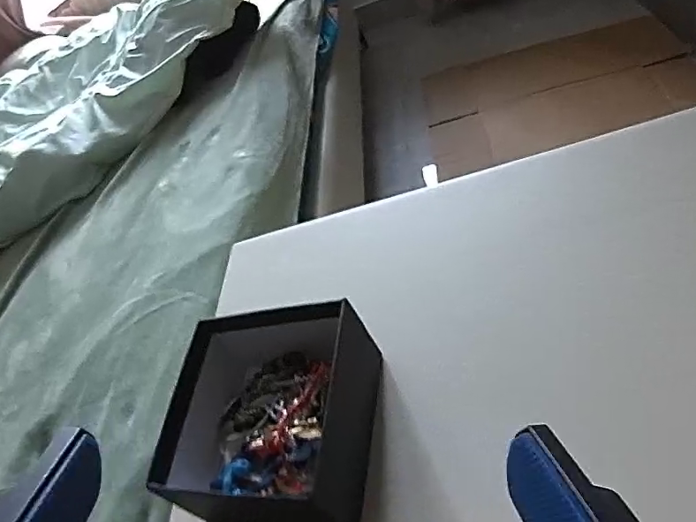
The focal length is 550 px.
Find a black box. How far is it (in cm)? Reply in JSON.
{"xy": [227, 347], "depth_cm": 34.2}
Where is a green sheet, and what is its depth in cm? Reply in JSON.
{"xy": [74, 331], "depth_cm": 50.1}
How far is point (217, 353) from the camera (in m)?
0.334
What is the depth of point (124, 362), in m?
0.432
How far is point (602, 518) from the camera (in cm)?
7.3
